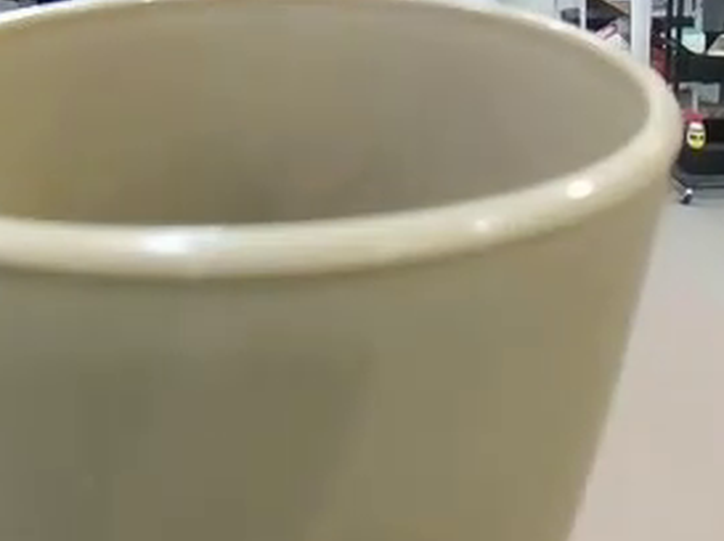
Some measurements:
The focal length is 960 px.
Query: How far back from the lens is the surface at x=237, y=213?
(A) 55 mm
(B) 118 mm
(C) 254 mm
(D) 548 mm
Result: B
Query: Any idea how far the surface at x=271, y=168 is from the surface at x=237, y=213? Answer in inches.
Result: 0.3 in
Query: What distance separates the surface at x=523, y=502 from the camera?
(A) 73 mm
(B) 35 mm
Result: A
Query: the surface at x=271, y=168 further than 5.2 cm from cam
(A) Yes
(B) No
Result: A
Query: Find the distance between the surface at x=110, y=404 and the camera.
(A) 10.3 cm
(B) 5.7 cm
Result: B
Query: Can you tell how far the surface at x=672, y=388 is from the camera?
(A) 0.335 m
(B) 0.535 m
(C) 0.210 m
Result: A
